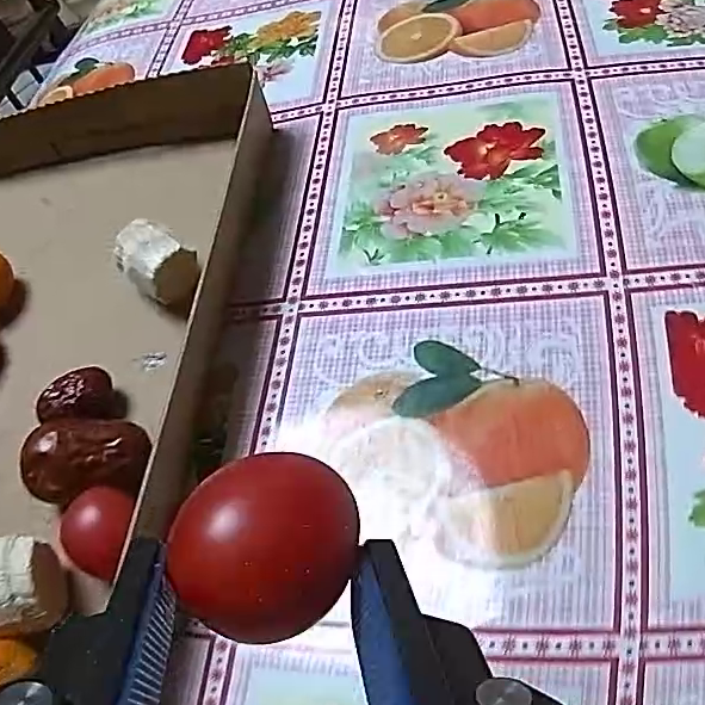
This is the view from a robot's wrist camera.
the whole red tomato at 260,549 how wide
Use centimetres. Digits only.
2.8
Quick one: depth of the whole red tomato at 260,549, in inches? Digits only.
4.2
